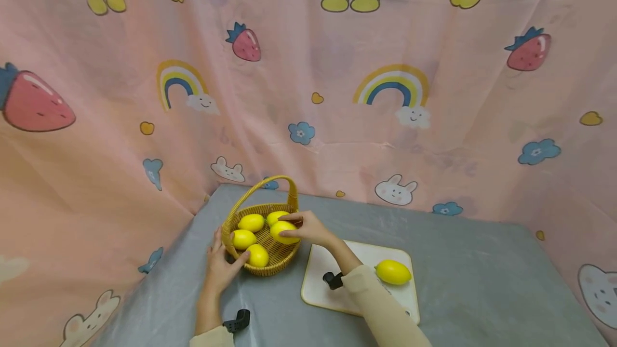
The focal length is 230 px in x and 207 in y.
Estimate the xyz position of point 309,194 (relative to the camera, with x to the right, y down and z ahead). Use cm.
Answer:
(3.5, 7.9, 81.4)

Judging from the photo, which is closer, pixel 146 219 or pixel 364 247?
pixel 146 219

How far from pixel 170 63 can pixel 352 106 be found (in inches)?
18.66

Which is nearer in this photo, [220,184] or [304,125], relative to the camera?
[304,125]

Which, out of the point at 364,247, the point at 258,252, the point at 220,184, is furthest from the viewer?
the point at 220,184

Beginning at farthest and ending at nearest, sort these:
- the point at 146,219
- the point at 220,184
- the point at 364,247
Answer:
the point at 220,184
the point at 364,247
the point at 146,219

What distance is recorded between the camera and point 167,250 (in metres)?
0.627

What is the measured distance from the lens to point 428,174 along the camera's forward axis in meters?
0.693

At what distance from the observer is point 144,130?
1.548ft

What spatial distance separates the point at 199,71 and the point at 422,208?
793mm

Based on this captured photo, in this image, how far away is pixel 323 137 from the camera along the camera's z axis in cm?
68.4

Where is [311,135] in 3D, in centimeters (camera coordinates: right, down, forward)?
(3.4, -12.2, 67.2)

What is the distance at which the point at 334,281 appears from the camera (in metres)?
0.488

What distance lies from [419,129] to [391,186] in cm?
21.3

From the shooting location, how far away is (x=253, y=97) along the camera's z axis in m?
0.635

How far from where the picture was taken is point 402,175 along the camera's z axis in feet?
2.348

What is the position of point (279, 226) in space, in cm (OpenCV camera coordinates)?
(-5.0, 14.2, 56.1)

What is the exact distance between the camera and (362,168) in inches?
28.70

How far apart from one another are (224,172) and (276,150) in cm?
23.6

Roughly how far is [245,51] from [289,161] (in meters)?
0.353

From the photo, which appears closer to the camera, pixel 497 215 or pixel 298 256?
pixel 298 256

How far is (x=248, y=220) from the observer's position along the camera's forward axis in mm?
661

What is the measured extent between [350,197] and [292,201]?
0.225 meters
